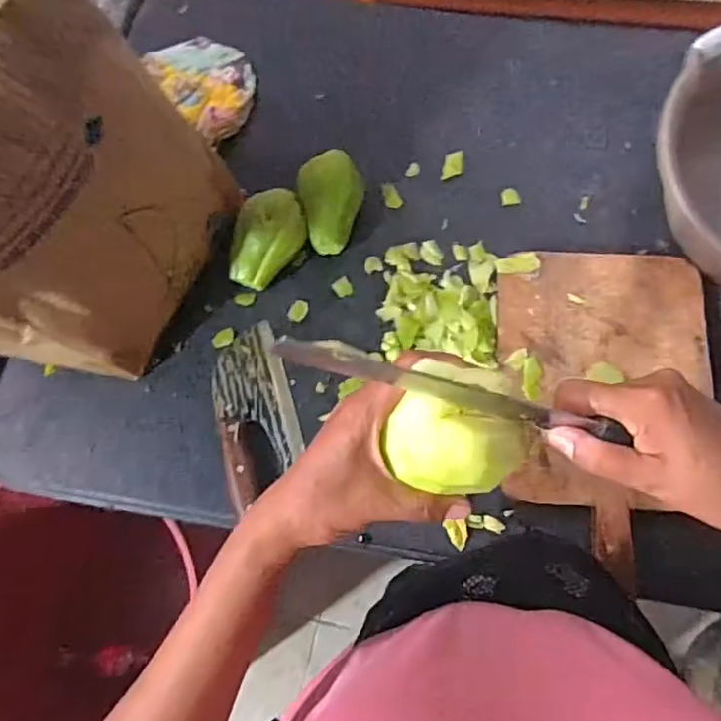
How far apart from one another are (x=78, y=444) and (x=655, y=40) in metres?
0.94

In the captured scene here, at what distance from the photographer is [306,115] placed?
32.06 inches

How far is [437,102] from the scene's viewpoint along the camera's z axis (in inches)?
31.48

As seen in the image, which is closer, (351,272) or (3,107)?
(3,107)

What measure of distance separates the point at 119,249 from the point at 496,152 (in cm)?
48.3

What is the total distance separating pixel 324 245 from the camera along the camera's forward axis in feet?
2.39

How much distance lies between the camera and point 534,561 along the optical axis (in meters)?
0.48

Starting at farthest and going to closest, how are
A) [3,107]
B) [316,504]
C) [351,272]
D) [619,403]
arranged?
[351,272] > [3,107] > [316,504] > [619,403]

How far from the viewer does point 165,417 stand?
0.72 metres

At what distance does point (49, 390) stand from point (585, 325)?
2.105 ft

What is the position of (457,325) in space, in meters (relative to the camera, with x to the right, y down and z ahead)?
(0.117, -0.044, 0.711)

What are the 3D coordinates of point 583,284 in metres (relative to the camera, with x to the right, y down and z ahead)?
(0.268, -0.091, 0.692)

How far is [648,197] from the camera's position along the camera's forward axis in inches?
29.00

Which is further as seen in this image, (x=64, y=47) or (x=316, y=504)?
(x=64, y=47)

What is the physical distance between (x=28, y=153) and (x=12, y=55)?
0.07m

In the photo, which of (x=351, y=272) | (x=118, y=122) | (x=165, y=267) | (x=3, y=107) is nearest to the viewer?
(x=3, y=107)

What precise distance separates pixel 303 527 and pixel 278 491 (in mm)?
26

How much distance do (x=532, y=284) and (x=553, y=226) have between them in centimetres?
10.7

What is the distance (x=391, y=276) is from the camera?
0.74 meters

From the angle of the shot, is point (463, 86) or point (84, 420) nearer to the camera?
point (84, 420)

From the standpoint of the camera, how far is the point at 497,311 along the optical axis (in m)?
0.71

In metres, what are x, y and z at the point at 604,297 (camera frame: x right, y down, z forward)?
(0.290, -0.075, 0.684)

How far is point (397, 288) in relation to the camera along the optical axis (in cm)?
73.4
